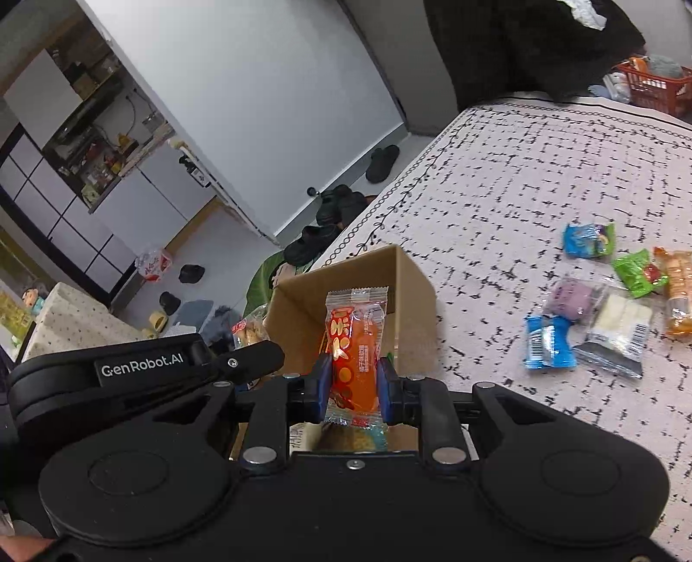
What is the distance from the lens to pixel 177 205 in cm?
215.0

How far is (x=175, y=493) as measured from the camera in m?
0.04

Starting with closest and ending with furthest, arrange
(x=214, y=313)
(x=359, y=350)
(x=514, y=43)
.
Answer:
1. (x=359, y=350)
2. (x=514, y=43)
3. (x=214, y=313)

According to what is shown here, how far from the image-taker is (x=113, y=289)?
240.1 cm

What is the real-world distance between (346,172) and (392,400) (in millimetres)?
1507

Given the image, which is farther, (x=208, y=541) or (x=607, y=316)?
(x=607, y=316)

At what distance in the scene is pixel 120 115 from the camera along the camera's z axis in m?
1.89

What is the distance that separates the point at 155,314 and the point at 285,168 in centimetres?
113.5

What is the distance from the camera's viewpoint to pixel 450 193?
437 millimetres

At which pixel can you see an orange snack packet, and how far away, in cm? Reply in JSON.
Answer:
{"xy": [356, 346], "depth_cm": 13.3}

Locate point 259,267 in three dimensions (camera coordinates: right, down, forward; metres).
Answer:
(-0.442, -0.081, 1.456)

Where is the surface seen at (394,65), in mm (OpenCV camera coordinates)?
(183, -1029, 1252)

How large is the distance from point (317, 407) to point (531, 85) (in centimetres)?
63.0

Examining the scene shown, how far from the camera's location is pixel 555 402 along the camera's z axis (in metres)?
0.21

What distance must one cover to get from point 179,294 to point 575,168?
1955 mm

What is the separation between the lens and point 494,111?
1.618ft

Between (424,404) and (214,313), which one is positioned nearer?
(424,404)

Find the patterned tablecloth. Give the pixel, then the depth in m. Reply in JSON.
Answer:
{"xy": [498, 182], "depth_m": 0.397}

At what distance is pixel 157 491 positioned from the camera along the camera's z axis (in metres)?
0.04
